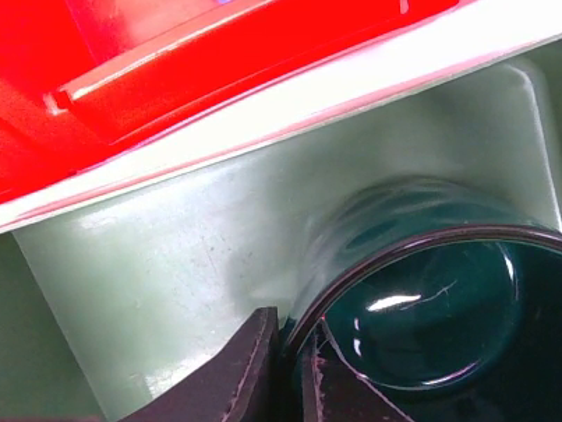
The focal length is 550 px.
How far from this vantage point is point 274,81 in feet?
0.51

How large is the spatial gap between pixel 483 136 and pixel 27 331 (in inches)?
6.71

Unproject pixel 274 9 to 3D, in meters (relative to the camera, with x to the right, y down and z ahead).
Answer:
(-0.002, -0.049, 0.140)

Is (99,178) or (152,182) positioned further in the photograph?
(152,182)

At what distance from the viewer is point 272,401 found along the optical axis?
0.307 feet

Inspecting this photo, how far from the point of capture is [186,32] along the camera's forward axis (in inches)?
5.60

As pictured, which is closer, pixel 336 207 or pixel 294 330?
pixel 294 330

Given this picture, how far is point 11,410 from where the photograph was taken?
0.17 m

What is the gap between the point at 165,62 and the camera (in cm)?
14.5

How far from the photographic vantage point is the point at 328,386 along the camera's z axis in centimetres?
9.0

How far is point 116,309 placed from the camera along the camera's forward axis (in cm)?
20.8

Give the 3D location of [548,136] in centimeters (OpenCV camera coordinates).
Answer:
(8.9, -2.5, 18.0)

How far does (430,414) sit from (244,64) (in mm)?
121

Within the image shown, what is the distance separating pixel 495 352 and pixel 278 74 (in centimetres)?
11.2

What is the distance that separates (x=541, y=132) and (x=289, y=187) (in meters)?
0.09

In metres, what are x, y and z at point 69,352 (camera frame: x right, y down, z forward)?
(-0.081, 0.054, 0.210)

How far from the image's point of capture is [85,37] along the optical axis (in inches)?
7.26

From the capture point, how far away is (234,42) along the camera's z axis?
0.475 ft

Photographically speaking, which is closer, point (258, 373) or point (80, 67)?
point (258, 373)

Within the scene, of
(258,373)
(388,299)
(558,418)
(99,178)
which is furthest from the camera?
(388,299)

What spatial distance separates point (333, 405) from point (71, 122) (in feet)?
0.35

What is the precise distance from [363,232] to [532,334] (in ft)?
0.24

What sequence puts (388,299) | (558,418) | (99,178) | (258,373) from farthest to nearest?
(388,299) → (99,178) → (558,418) → (258,373)
